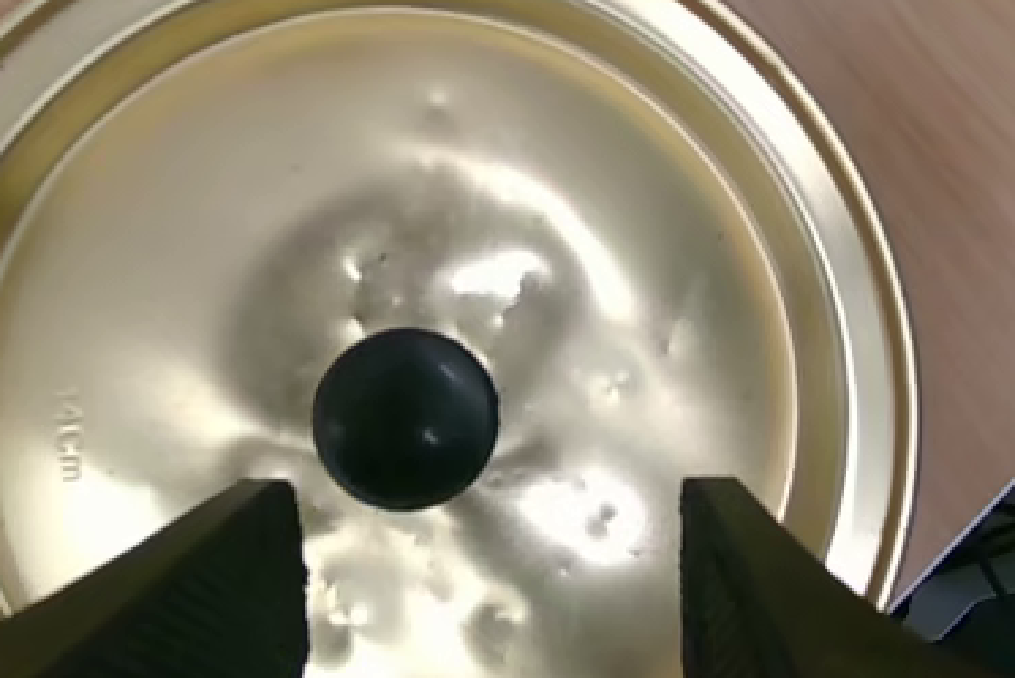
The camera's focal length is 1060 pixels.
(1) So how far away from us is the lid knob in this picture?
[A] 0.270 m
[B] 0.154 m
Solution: B
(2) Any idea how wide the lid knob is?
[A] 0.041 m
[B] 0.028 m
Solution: B
